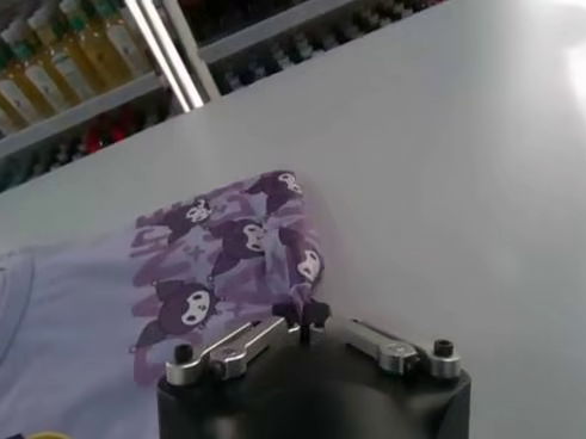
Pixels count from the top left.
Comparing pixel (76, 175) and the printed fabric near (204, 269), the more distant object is pixel (76, 175).
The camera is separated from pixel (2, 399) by 264mm.
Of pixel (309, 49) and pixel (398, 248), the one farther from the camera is pixel (309, 49).
